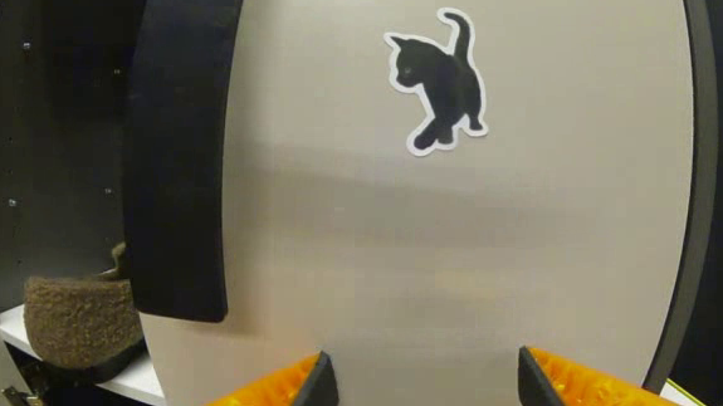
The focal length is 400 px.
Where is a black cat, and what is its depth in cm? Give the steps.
Location: (434, 71)
Opposite edges: (398, 90), (477, 73)
Apparent size = √((477 - 398)² + (90 - 73)²) = 81 px
True size ≈ 3.0 cm
Depth = focal length · true size / apparent size = 400 · 3.0 / 81 = 14.8 cm
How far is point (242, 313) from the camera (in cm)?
13.1
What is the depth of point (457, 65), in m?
0.139
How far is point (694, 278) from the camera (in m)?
0.167
